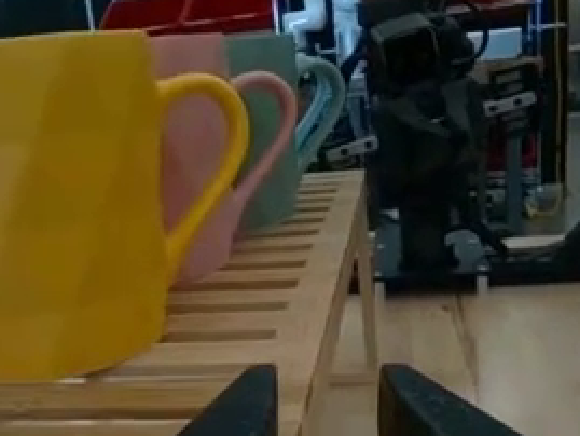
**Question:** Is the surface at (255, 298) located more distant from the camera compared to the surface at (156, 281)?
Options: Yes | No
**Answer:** Yes

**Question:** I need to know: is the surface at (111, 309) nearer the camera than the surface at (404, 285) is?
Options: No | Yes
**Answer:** Yes

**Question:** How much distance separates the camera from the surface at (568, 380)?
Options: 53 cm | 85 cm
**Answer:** 53 cm

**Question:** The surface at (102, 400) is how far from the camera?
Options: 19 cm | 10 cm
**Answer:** 19 cm

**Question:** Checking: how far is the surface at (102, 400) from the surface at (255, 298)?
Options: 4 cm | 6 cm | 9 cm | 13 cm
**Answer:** 9 cm

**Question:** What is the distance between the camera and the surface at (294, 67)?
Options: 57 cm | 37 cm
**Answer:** 37 cm

